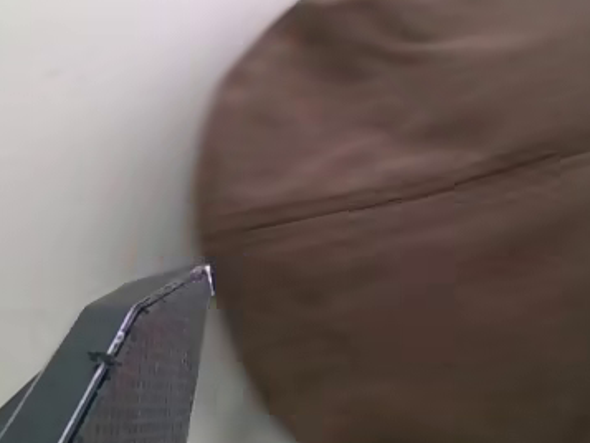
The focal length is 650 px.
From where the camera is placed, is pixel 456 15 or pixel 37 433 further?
pixel 456 15

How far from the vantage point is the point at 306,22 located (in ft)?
0.692

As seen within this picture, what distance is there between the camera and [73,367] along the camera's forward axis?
0.068 metres

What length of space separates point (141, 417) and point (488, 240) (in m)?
0.088

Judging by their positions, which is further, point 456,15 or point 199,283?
point 456,15

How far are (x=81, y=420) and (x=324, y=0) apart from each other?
0.180m

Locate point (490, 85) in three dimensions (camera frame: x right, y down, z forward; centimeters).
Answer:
(4.8, -3.4, 15.9)

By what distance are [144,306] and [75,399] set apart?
1.7 centimetres

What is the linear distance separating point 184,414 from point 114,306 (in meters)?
0.021

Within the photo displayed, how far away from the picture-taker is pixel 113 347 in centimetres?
7.0

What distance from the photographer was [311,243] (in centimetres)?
16.1

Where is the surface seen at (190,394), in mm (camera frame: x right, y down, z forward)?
(-15, 24, 93)

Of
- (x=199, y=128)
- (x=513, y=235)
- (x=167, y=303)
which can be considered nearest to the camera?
(x=167, y=303)

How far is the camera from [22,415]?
0.207ft

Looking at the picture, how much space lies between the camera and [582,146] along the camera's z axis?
0.139 metres

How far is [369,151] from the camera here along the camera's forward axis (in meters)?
0.165

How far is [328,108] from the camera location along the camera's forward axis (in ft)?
0.614

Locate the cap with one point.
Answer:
(514, 298)
